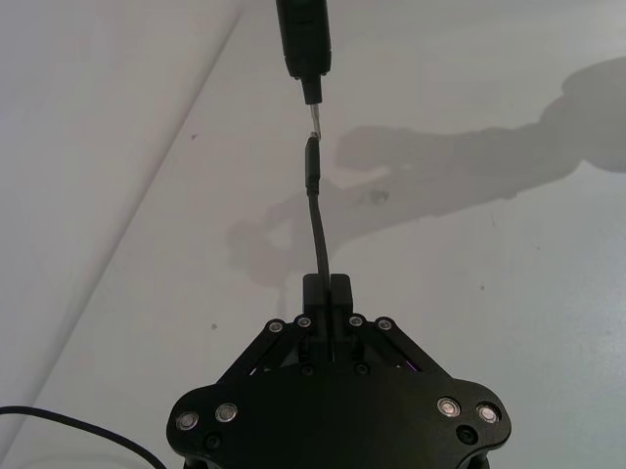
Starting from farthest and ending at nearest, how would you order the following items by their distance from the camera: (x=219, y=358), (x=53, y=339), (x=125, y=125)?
(x=125, y=125), (x=53, y=339), (x=219, y=358)

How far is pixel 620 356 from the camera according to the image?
22.7cm

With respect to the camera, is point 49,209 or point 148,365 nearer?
point 148,365

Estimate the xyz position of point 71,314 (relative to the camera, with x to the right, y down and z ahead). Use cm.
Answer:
(-23.1, 7.5, 36.8)

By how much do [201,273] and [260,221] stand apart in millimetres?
73

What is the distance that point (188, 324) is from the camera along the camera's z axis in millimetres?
313

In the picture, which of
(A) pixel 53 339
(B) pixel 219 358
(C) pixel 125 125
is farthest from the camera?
(C) pixel 125 125

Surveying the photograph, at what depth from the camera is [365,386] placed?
0.367ft

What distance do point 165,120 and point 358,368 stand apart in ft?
1.659

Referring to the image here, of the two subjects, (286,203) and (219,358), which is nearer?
(219,358)

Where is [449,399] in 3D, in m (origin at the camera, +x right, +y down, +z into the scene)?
(0.039, 0.046, 0.108)

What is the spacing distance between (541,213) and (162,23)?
20.88 inches

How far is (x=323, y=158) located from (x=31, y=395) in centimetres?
33.9

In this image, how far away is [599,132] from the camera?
341mm

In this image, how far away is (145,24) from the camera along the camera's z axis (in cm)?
50.2

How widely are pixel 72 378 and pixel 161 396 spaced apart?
92 millimetres

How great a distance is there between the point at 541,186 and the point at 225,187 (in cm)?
29.9

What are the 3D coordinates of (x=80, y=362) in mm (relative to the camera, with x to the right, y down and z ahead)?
(-194, 106, 319)

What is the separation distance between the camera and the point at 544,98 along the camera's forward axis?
387 millimetres

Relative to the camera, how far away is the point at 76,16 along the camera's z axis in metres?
0.412

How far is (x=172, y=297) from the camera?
336 millimetres

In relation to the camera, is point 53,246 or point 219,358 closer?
point 219,358

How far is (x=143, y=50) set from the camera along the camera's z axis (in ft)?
1.636
